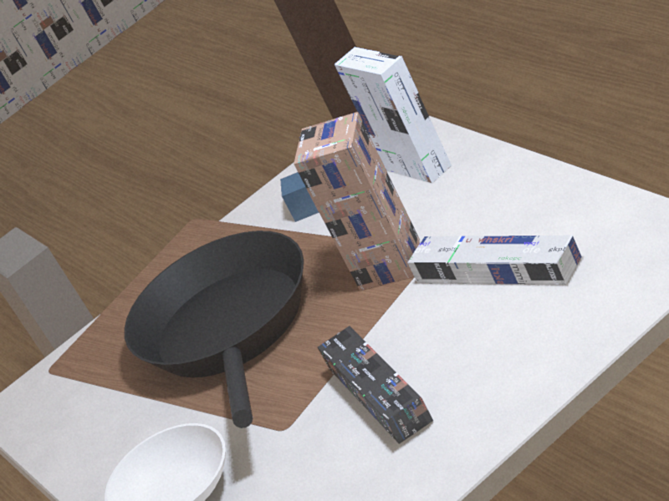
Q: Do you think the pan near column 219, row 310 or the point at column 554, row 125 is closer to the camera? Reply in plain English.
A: The pan near column 219, row 310.
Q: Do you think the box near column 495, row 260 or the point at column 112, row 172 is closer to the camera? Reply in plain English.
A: The box near column 495, row 260.
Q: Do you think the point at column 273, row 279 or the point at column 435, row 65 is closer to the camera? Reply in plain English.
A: The point at column 273, row 279.
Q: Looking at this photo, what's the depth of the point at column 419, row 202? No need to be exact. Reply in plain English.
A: Looks like 2.1 m.
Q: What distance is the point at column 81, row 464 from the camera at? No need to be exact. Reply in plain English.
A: The point at column 81, row 464 sits about 2.0 m away.
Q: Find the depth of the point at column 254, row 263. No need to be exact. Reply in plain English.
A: That's 2.1 m.
